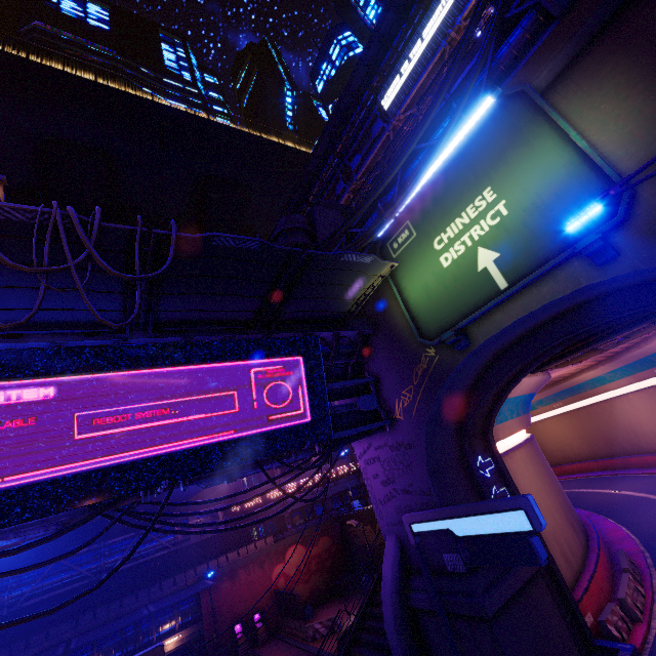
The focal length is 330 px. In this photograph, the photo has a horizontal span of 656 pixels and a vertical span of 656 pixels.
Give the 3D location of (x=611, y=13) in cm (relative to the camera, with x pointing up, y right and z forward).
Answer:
(843, 760, 880)

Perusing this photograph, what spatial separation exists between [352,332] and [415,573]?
1134 centimetres

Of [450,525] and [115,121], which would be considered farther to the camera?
[115,121]

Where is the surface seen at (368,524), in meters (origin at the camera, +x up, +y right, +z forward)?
(-18.21, 3.76, 30.44)

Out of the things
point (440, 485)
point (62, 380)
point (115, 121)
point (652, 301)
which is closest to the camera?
point (62, 380)

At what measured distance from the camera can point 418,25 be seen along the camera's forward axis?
32.1 m

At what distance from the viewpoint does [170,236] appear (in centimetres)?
805

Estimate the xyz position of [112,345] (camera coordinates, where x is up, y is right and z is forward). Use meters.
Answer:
(-0.54, -6.51, 9.90)

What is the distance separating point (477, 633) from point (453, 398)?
8482mm

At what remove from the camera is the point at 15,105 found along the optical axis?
49.0 meters

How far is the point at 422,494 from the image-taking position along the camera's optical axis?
14453 mm

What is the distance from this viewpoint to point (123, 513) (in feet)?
31.1

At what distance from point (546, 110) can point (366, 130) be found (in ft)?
115

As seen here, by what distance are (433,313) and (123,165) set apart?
2738 inches

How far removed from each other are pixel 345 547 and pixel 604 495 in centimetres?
2605

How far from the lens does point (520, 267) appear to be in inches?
406

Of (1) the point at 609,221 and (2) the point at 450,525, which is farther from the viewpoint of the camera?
(2) the point at 450,525

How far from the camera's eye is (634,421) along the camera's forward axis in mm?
36062

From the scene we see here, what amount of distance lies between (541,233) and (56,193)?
2793 inches

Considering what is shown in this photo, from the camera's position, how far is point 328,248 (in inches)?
824

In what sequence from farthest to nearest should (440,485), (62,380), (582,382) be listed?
(582,382) > (440,485) > (62,380)

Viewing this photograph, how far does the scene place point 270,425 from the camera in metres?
12.1

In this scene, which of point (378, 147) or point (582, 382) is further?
point (582, 382)
